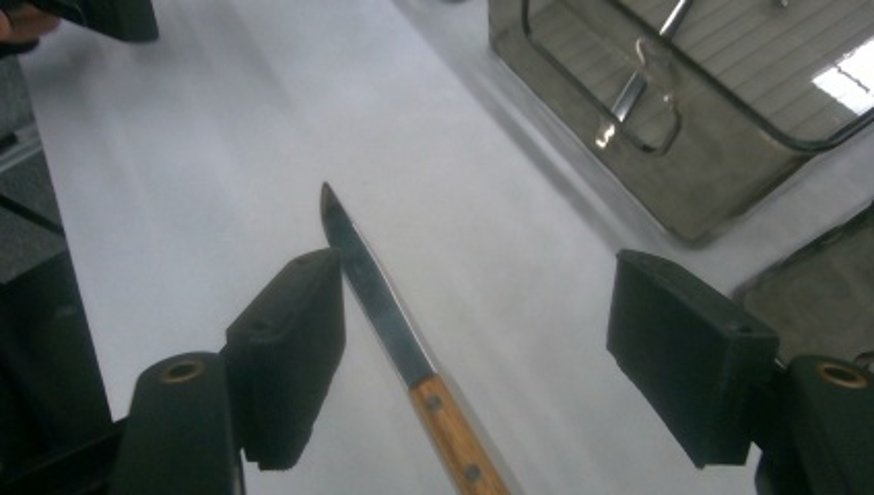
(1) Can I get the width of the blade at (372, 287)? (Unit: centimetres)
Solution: Close to 1.4 centimetres.
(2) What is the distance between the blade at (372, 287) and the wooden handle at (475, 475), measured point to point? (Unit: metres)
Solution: About 0.084 metres apart.
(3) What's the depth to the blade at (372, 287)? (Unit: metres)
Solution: 0.195 metres, roughly.
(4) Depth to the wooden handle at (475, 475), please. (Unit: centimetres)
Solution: It's roughly 15.8 centimetres from the lens.
